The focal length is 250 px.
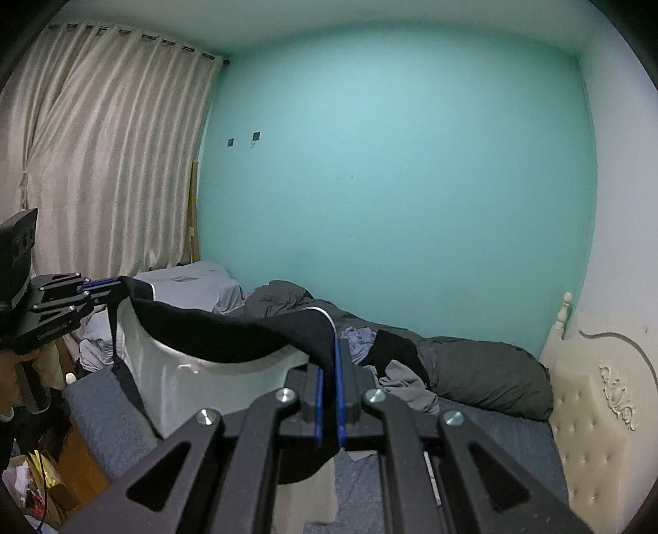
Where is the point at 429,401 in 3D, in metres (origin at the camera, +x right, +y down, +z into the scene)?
(0.411, 0.487, 0.901)

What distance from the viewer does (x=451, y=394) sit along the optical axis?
95.1cm

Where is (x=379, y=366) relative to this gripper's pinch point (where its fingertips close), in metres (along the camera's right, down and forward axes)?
(0.220, 0.329, 0.926)

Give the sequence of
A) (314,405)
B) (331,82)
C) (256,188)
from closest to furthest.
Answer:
1. (314,405)
2. (331,82)
3. (256,188)

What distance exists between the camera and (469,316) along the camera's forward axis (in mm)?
1166

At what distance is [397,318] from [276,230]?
2.969ft

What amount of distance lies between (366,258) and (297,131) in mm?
874

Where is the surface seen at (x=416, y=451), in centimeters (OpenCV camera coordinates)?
(2.6, 5.1, 6.0)

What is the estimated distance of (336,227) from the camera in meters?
1.381

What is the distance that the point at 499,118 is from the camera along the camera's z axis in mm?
814

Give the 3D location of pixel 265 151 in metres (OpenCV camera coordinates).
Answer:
(-0.416, -0.854, 1.450)

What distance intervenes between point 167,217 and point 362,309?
59.42 inches

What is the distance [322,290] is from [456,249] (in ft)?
2.626

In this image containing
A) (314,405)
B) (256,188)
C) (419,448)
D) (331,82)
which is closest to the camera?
(419,448)

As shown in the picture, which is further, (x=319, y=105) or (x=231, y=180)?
(x=231, y=180)

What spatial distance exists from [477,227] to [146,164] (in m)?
1.974

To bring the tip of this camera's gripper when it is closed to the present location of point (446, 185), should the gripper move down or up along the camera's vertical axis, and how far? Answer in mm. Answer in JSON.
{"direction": "up", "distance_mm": 505}

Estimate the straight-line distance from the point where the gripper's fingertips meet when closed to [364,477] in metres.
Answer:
0.793

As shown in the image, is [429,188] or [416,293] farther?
[416,293]

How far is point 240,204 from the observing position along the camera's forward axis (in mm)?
1626

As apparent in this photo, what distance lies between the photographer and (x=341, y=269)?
1.429 meters

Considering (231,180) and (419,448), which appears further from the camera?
(231,180)

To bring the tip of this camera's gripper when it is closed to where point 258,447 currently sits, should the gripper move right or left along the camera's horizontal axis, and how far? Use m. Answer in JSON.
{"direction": "left", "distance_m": 0.023}

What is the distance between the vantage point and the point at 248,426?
7.4 cm

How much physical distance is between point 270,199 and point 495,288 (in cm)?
139.8

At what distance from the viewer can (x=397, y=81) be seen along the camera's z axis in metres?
0.997

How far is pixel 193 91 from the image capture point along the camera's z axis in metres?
1.266
